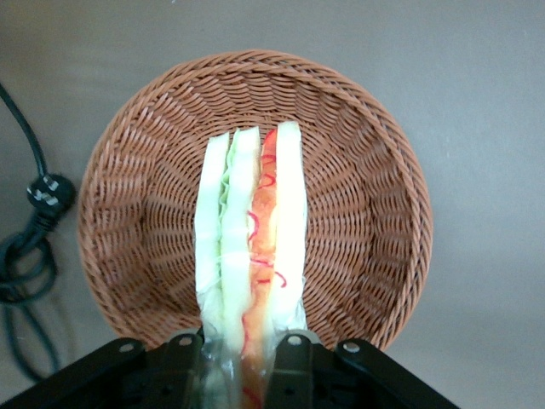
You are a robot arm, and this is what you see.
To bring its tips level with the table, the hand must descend 163 millimeters.
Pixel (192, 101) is 36 millimeters above the table.
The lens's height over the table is 318 millimeters.
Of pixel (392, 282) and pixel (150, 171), pixel (392, 282) is higher.
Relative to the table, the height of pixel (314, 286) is 15 millimeters.
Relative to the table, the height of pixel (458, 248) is 0 millimeters.
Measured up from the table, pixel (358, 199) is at 16 millimeters.
